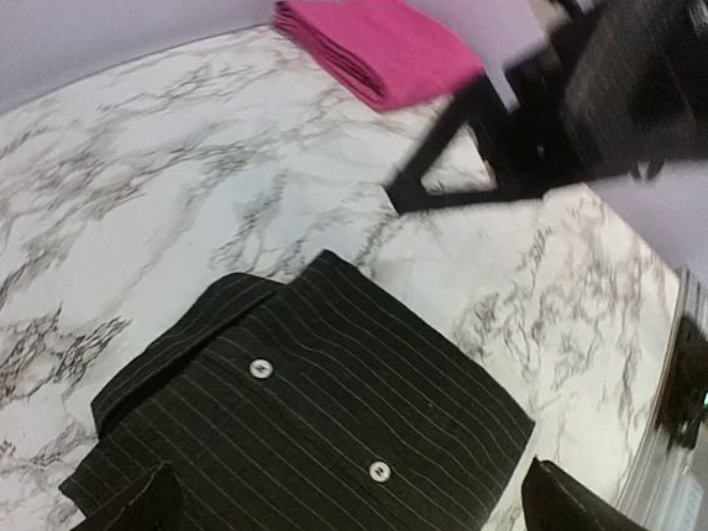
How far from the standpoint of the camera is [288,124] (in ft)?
1.379

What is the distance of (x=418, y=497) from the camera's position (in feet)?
0.699

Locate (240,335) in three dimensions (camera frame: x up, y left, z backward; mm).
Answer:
(-43, 70, -248)

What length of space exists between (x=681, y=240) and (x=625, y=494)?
1.365 ft

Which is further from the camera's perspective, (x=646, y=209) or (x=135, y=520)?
(x=646, y=209)

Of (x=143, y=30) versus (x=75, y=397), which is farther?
(x=143, y=30)

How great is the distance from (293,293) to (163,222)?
13.2 centimetres

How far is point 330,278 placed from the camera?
280 millimetres

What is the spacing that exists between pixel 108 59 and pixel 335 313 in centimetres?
44.4

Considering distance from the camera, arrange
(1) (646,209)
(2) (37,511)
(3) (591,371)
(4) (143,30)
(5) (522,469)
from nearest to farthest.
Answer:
(2) (37,511) < (5) (522,469) < (3) (591,371) < (4) (143,30) < (1) (646,209)

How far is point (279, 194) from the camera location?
0.360 meters

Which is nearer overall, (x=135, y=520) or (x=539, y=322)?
(x=135, y=520)

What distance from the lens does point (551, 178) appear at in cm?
18.1

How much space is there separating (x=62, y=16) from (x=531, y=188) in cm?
50.2

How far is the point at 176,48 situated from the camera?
0.460 metres

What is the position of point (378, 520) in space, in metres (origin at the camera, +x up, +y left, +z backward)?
(-0.140, -0.014, -0.200)

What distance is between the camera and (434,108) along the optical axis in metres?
0.518

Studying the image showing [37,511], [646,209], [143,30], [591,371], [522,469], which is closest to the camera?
[37,511]

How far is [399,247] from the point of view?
363 mm

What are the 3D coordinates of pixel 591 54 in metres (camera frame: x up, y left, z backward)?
(0.048, -0.053, -0.075)

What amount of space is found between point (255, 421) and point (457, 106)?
18.7 centimetres

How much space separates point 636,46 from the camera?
70 mm

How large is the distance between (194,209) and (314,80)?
254 millimetres
